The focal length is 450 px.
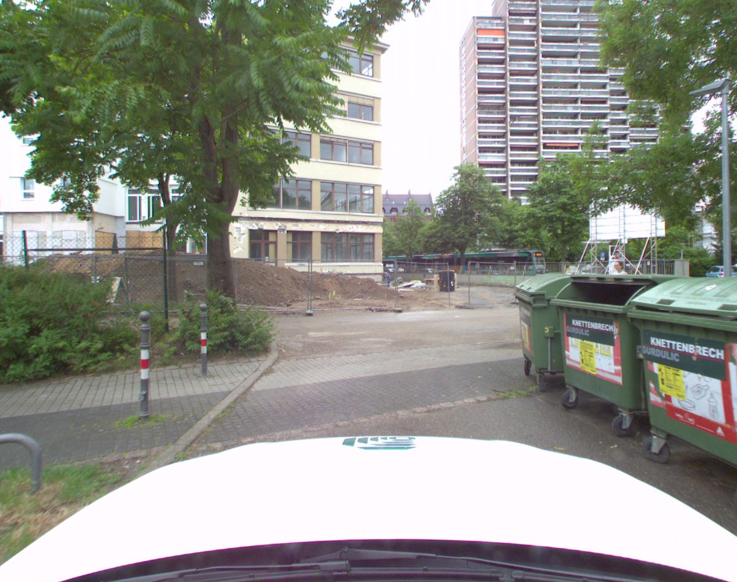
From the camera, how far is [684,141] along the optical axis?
10651 millimetres

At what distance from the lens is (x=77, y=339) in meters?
6.80

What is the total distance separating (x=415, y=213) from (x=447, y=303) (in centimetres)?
3777

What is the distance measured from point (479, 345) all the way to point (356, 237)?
110 ft

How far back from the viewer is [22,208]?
34.9 meters

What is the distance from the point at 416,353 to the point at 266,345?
285 centimetres

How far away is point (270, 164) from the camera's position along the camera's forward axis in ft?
23.4

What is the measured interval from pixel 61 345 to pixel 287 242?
2952 centimetres

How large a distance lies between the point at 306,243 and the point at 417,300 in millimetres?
16534

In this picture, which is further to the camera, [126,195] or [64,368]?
[126,195]

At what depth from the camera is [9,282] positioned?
685 cm

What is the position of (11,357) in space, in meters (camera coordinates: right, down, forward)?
(-4.95, 0.90, 6.34)

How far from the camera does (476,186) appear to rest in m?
48.6

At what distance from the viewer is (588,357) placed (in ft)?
15.1

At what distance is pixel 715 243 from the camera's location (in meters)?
45.2

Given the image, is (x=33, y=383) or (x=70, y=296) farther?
(x=70, y=296)

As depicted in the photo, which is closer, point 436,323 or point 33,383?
point 33,383

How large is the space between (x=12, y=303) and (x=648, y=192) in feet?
43.3

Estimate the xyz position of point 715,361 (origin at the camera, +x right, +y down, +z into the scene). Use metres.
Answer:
(2.26, 0.45, 2.92)

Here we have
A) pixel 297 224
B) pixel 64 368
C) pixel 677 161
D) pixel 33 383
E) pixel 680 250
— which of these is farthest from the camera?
pixel 680 250

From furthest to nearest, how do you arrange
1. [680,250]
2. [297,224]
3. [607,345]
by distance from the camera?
1. [680,250]
2. [297,224]
3. [607,345]

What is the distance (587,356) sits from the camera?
463 centimetres

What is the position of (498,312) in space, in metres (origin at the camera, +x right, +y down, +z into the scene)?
(4.86, 0.77, 16.82)
